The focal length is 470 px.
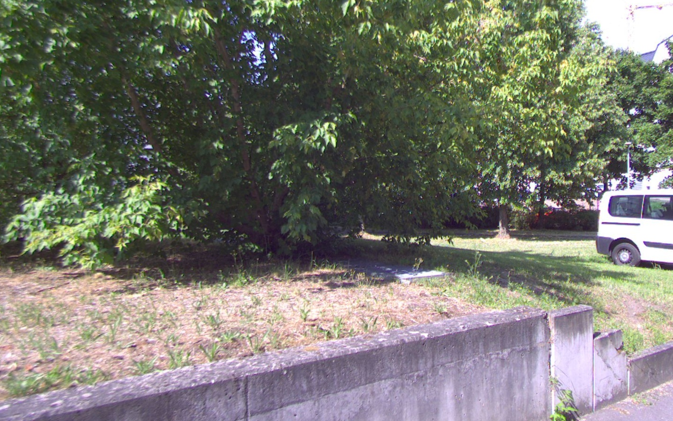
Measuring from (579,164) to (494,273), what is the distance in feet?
47.3

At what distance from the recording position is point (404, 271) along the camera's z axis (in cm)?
519

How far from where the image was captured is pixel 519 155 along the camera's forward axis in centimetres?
1738

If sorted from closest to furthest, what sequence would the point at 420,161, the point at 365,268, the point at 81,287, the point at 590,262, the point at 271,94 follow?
the point at 81,287 < the point at 365,268 < the point at 271,94 < the point at 420,161 < the point at 590,262

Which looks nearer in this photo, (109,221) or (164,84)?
(109,221)

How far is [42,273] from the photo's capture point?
509 cm

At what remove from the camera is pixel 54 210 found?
15.9 ft

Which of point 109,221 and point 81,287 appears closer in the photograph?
point 109,221

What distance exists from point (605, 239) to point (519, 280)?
7263 mm

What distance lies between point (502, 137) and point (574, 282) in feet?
8.46

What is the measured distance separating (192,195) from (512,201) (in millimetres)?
15693

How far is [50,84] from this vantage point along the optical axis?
522 cm

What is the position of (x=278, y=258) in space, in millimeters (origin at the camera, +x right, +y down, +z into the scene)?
(-775, 632, 6496)

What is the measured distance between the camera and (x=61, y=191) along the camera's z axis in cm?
512

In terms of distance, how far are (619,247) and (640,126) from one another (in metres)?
17.8

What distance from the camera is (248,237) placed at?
626 centimetres

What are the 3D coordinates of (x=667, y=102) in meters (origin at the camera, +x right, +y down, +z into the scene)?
(17.36, -5.47, 23.27)

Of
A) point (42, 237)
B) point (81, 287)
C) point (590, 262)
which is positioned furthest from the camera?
point (590, 262)

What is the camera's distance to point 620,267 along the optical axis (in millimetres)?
9506

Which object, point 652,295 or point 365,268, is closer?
point 365,268

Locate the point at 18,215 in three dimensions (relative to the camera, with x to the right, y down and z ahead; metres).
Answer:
(-3.63, 0.06, 5.73)

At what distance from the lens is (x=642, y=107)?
982 inches

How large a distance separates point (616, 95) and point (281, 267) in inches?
1052
